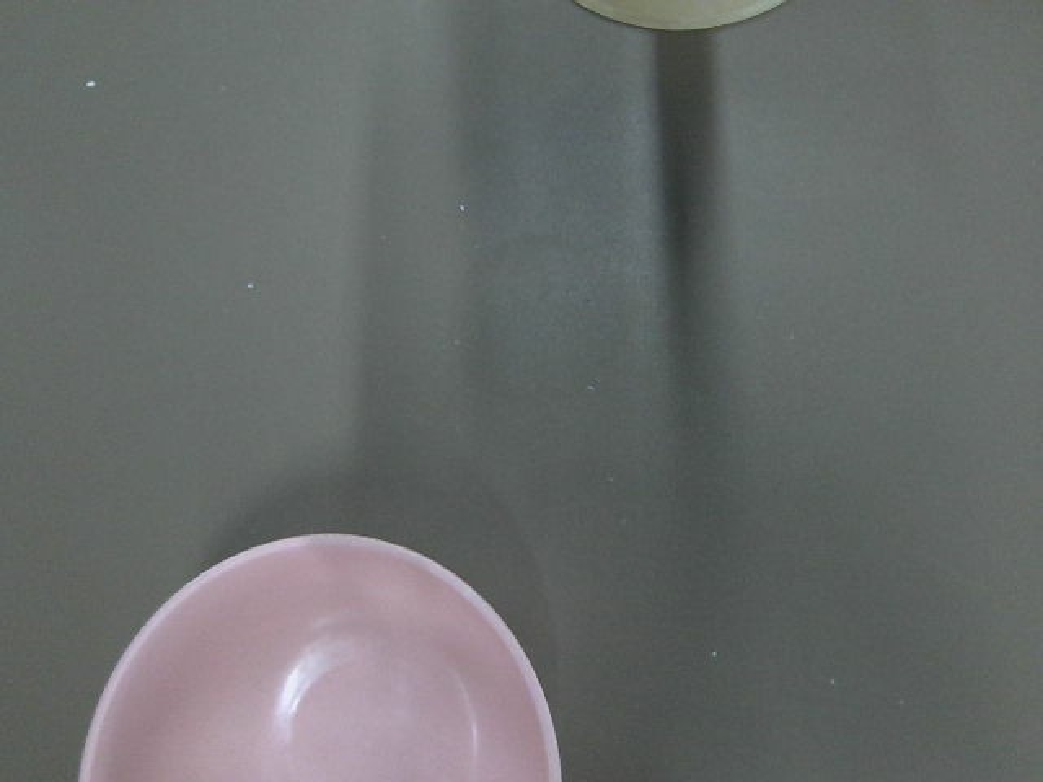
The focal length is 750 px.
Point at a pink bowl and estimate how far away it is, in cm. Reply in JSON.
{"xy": [323, 658], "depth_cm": 26.5}
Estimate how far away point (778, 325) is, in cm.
28.5
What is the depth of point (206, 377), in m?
0.30
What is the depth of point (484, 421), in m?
0.28
